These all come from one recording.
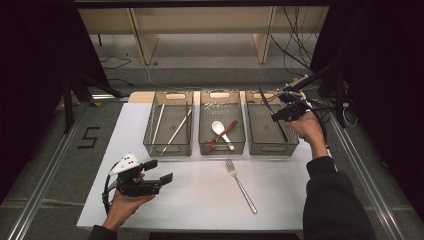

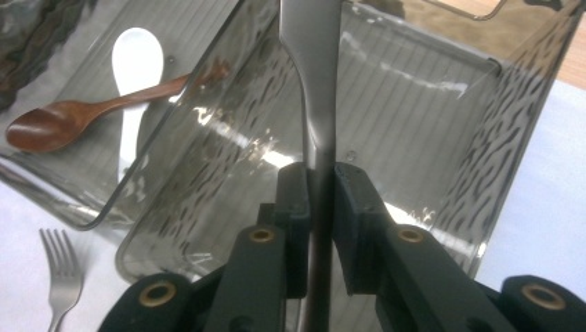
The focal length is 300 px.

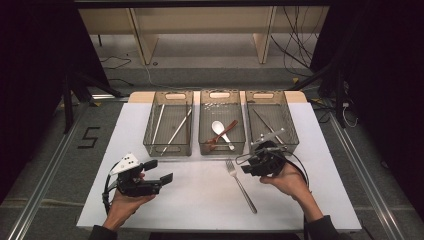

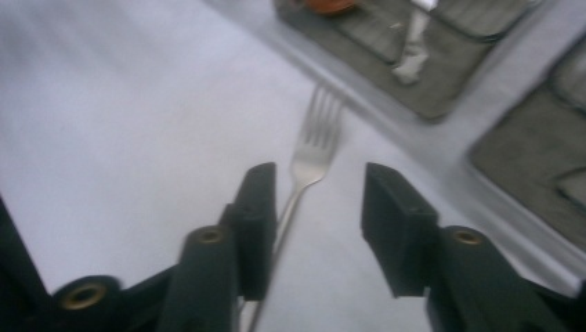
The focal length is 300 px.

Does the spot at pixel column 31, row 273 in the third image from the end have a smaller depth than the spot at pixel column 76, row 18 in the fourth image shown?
yes
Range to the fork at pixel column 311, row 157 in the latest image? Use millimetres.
192
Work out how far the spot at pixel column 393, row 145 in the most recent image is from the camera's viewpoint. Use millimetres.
187
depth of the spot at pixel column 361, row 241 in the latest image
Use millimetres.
172
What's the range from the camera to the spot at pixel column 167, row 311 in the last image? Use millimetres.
49
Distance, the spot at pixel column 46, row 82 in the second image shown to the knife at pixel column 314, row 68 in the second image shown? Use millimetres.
294
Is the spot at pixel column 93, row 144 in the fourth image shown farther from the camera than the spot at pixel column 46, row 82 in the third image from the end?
no
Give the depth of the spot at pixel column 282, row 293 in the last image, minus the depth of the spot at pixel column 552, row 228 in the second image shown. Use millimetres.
-43
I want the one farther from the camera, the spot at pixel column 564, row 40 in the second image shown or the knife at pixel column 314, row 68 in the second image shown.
spot at pixel column 564, row 40 in the second image shown
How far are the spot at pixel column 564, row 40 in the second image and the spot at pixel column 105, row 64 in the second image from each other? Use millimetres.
332
